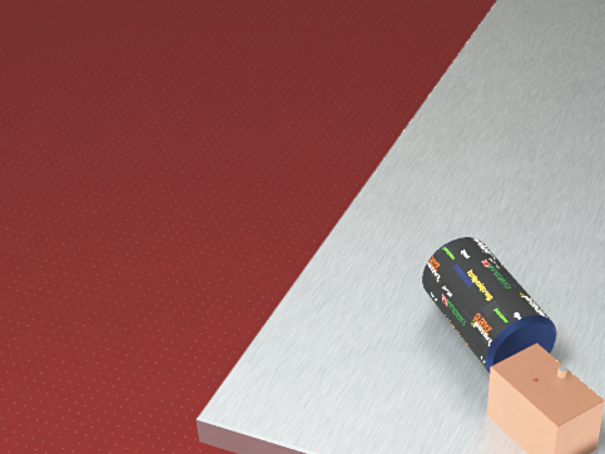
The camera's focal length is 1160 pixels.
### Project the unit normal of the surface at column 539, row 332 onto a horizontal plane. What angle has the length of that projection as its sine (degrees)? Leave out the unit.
90

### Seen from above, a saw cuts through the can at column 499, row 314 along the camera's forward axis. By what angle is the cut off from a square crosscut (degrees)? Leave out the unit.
68

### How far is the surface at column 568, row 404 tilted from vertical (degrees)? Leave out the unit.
90

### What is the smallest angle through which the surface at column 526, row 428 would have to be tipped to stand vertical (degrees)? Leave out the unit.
0

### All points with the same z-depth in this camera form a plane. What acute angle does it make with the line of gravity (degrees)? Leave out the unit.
37

